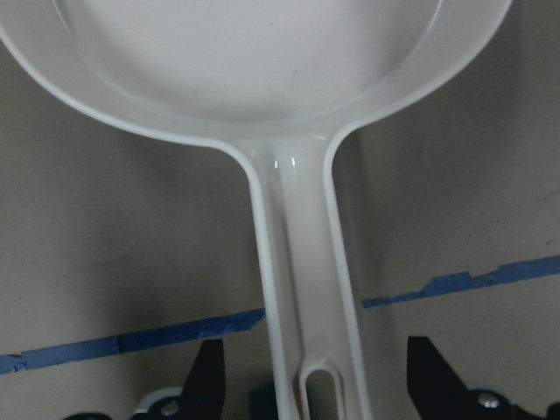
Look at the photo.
Query: Could you estimate how far the spot at (245, 14) is from the camera, in inches?
Result: Close to 7.9 inches.
Query: Could you estimate how far the spot at (238, 113) is from the camera, in inches?
Result: Close to 8.0 inches.
Query: Could you estimate how far the spot at (534, 341) is from the camera, in inches?
Result: Close to 8.7 inches.
Query: Could you estimate how far the spot at (149, 282) is from the camera, in inches?
Result: Close to 8.3 inches.
Query: Could you estimate how far the spot at (105, 274) is from the camera, in inches?
Result: Close to 8.3 inches.
Query: Could you estimate how far the spot at (36, 173) is from the camera, in inches?
Result: Close to 8.1 inches.
Query: what depth is the spot at (463, 150) at
Give it in inches.
Result: 8.4 inches from the camera.
